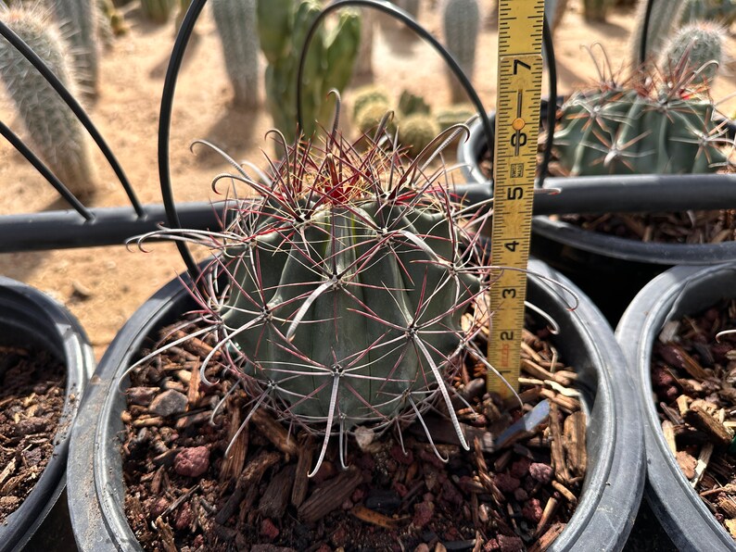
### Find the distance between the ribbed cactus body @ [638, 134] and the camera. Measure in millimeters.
539 mm.

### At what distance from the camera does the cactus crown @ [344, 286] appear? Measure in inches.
12.6 in.

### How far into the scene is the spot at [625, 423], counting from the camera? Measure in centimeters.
35.5 cm.

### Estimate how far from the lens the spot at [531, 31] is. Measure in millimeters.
312 mm.

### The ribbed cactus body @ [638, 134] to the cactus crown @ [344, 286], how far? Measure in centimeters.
33.4 cm.

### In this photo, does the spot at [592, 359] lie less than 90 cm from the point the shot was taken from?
Yes.

